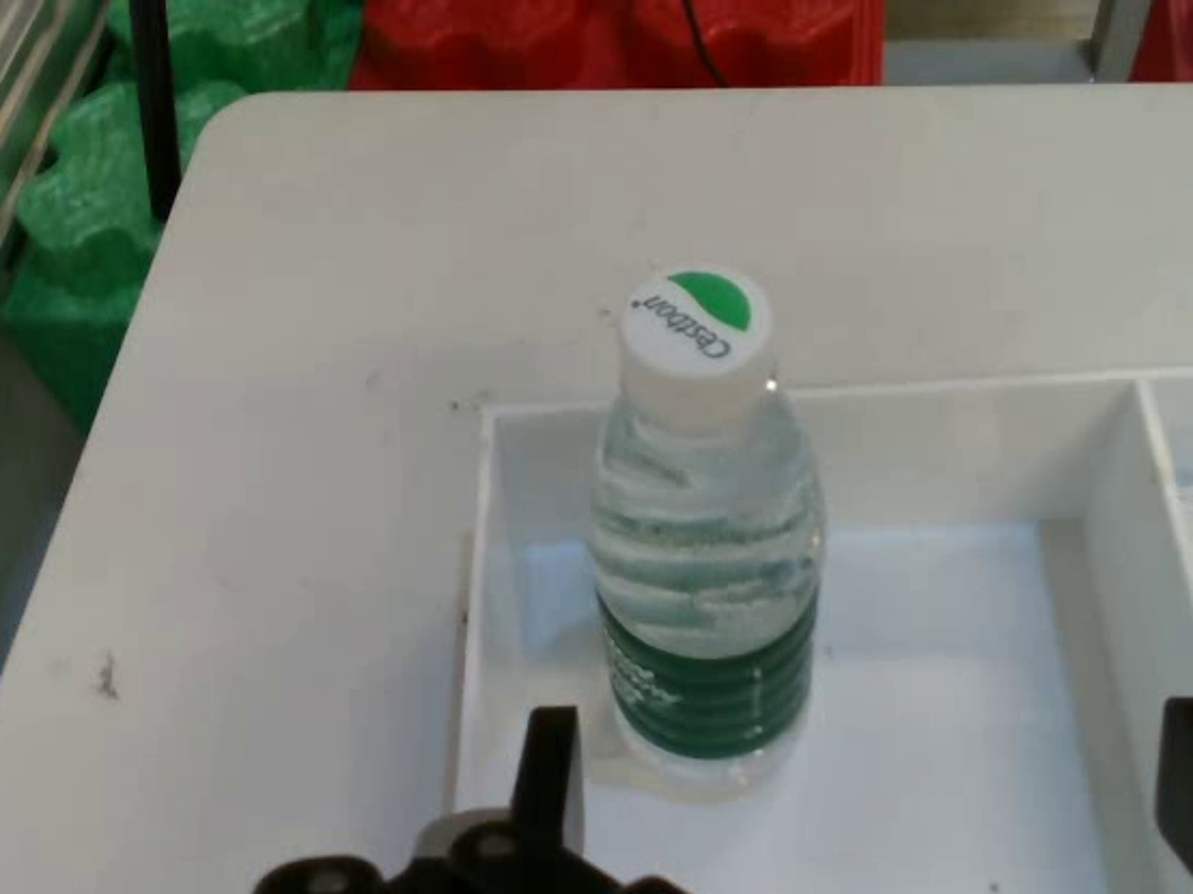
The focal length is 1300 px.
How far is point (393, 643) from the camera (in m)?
0.45
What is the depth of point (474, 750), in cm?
34.0
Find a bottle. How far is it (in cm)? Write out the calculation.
Location: (707, 511)
Edge pixels: (593, 526), (823, 526)
Size in the image = 823 - 593 = 230 px
Actual size: about 5.5 cm
Depth = focal length * actual size / size in the image = 1300 * 5.5 / 230 = 31.1 cm
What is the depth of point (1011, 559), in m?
0.44
